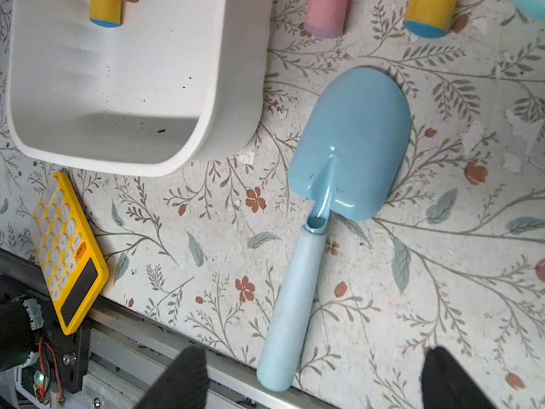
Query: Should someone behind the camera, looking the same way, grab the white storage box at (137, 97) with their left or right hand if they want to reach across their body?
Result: right
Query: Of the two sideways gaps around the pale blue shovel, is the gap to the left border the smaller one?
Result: no
